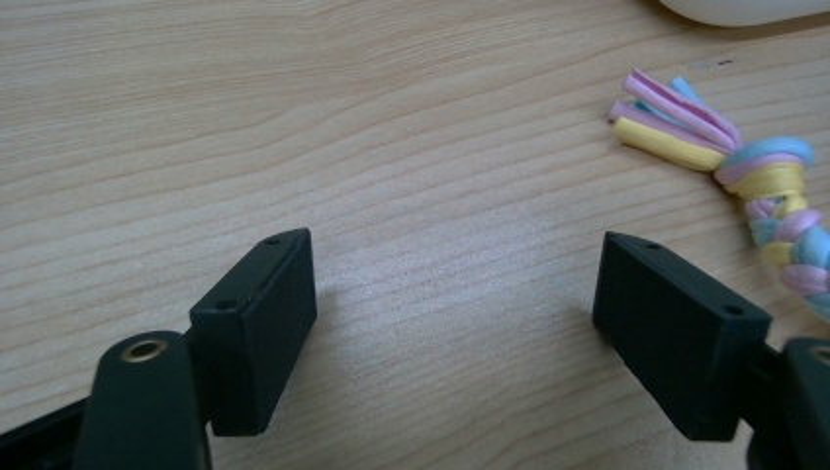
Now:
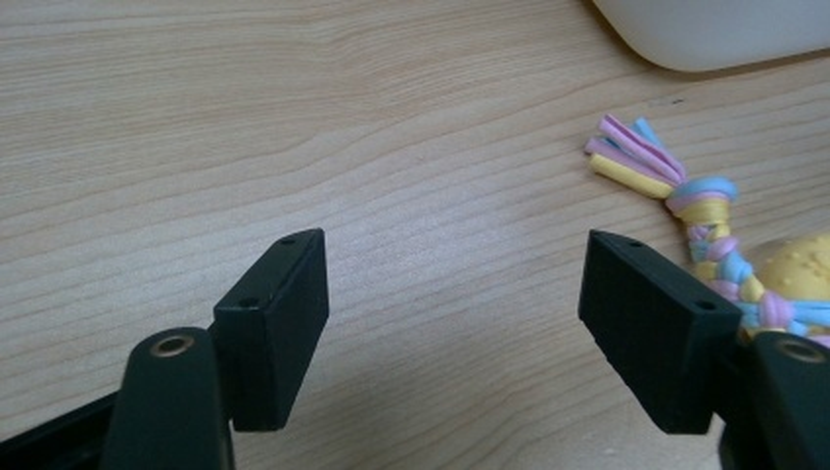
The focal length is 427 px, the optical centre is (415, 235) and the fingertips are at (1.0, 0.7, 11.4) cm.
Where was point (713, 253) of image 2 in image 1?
[785, 230]
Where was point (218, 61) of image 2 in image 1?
[191, 37]
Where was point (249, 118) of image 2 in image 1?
[218, 93]
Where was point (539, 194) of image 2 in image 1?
[552, 169]
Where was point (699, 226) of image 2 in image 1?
[763, 199]
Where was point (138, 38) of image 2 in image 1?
[111, 17]
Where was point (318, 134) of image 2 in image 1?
[292, 107]
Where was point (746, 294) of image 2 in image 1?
out of view
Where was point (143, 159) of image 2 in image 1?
[97, 138]
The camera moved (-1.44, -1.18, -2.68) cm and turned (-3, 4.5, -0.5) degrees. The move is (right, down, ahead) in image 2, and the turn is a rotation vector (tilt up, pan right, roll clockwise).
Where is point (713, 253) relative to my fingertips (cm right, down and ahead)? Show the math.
Match in image 1: (785, 230)
Lens distortion: small
Without the rotation = (785, 230) rotated by (3, -4.5, 0.5) degrees = (731, 211)
Parallax in y = 211 − 253 = -42 px
Pixels from centre = 211 − 235 = -24 px
Depth = (focal length × move down − pixels from centre × move ahead) ÷ parallax = (427 × (-1.18) − (-24) × (-2.68)) ÷ (-42) = (-503.86 − 64.32) ÷ (-42) = -568.18 ÷ (-42) = 13.5 cm
Right of the camera = (x − centre x) × depth ÷ focal length = (713 − 415) × 13.5 ÷ 427 = 9.4 cm
Down from the camera = (y − centre y) × depth ÷ focal length = (253 − 235) × 13.5 ÷ 427 = 0.6 cm
From the fingertips = (right, down, depth) − fingertips = (9.4, 0.6, 13.5) − (1.0, 0.7, 11.4) = (8.4, -0.1, 2.1) cm
Between the fingers? no
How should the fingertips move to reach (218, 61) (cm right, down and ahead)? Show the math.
Match in image 1: (191, 37)
Lens distortion: small
Without the rotation = (191, 37) rotated by (3, -4.5, 0.5) degrees = (141, -3)
Parallax in x = 141 − 218 = -77 px
Pixels from centre = 141 − 415 = -274 px
Depth = (focal length × move right − pixels from centre × move ahead) ÷ parallax = (427 × (-1.44) − (-274) × (-2.68)) ÷ (-77) = (-614.88 − 734.32) ÷ (-77) = -1349.2 ÷ (-77) = 17.5 cm
Right of the camera = (x − centre x) × depth ÷ focal length = (218 − 415) × 17.5 ÷ 427 = -8.1 cm
Down from the camera = (y − centre y) × depth ÷ focal length = (61 − 235) × 17.5 ÷ 427 = -7.1 cm
From the fingertips = (right, down, depth) − fingertips = (-8.1, -7.1, 17.5) − (1.0, 0.7, 11.4) = (-9.1, -7.8, 6.1) cm
Between the fingers? no
